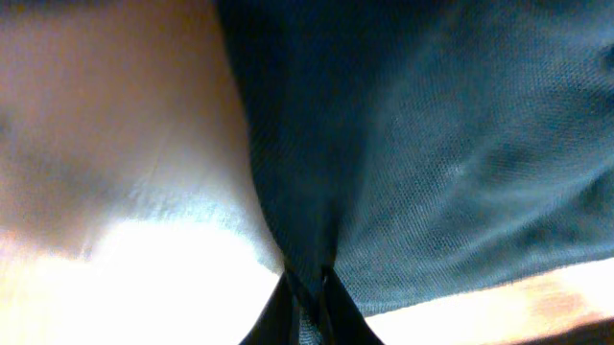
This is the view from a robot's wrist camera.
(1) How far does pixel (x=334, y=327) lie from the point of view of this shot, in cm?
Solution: Its depth is about 6.2 centimetres.
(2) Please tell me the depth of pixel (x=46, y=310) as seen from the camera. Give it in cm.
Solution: 7.8 centimetres or so.
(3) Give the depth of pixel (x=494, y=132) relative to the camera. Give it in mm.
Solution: Maybe 90 millimetres.
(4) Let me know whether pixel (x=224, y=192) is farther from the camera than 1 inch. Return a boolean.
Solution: True
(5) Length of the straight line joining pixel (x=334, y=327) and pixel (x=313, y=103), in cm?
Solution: Approximately 4.5 centimetres.
